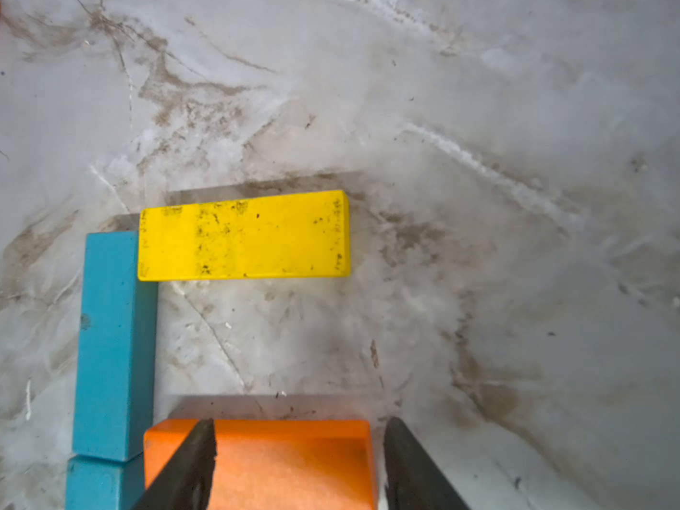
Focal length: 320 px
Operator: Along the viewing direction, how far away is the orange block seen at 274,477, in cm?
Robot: 11.1 centimeters.
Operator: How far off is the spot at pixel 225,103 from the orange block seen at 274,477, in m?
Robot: 0.146 meters.
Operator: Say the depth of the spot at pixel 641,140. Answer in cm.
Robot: 12.1 centimeters.
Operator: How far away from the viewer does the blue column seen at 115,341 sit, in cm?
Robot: 12.5 centimeters.
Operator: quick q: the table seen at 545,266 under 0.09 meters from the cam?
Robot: No.
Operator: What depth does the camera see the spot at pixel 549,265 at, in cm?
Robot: 12.0 centimeters.
